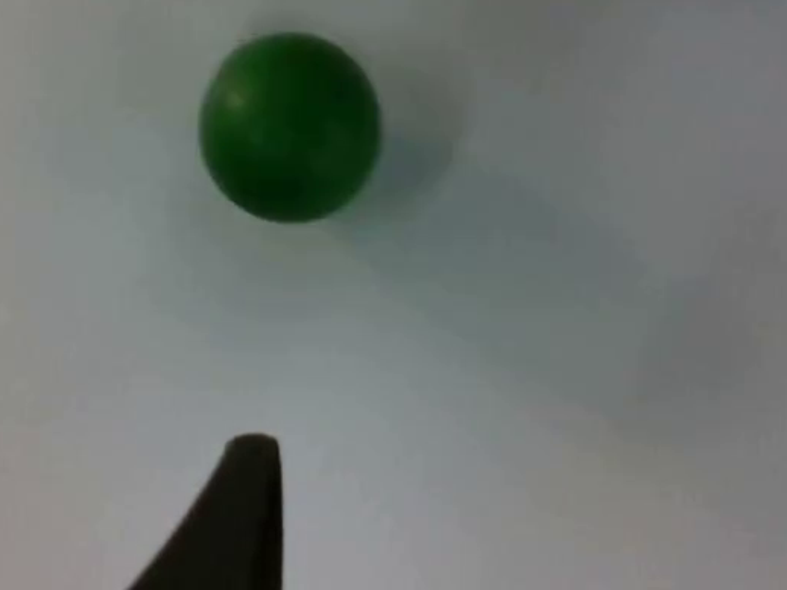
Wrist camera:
* **width of the green ball (cm):** 4.1
